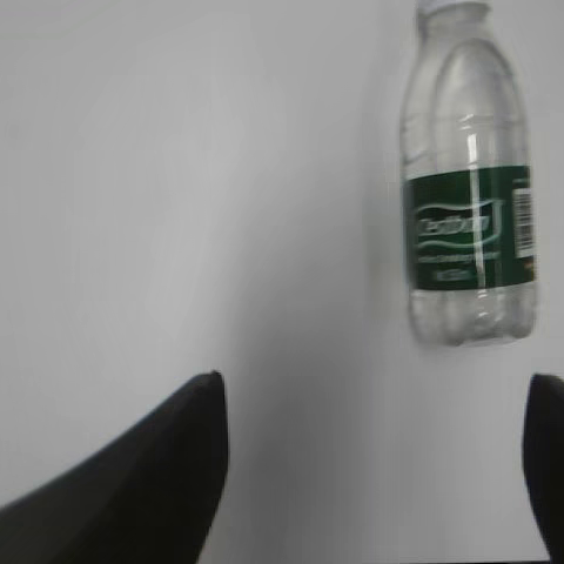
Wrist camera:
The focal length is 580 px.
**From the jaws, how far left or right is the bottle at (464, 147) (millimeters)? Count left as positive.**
-42

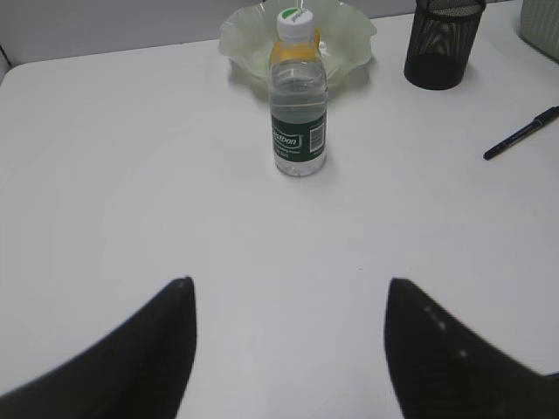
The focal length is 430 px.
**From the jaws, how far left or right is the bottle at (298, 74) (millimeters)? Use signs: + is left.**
-13

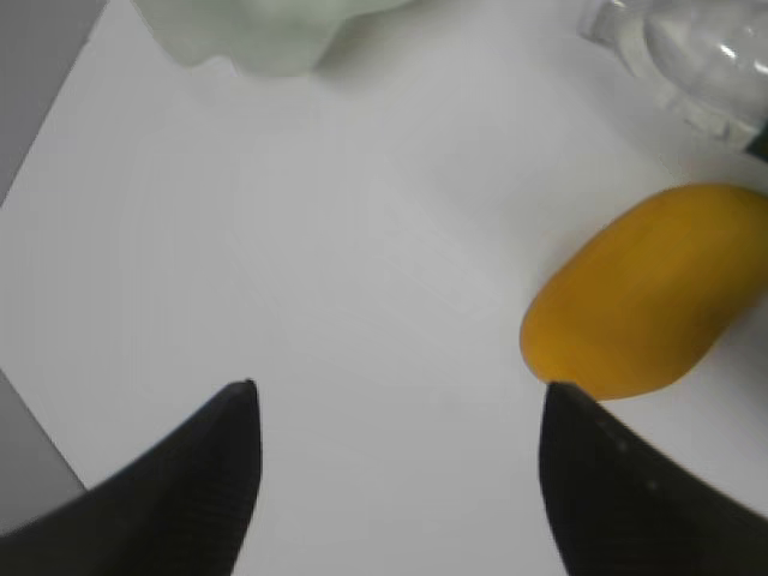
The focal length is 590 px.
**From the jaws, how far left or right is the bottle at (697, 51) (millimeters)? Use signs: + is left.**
-132

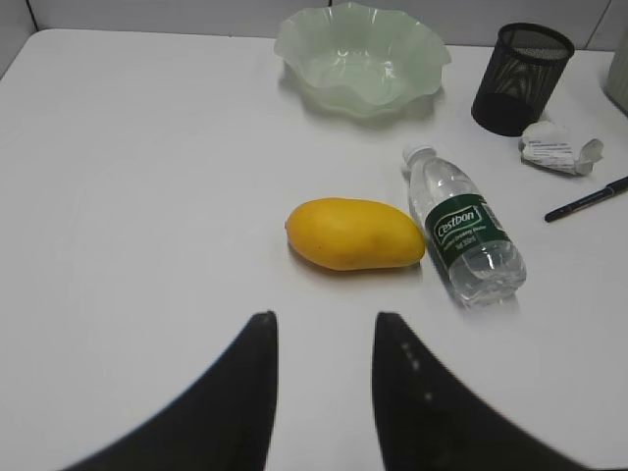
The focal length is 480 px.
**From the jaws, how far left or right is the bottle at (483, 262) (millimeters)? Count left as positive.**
-133

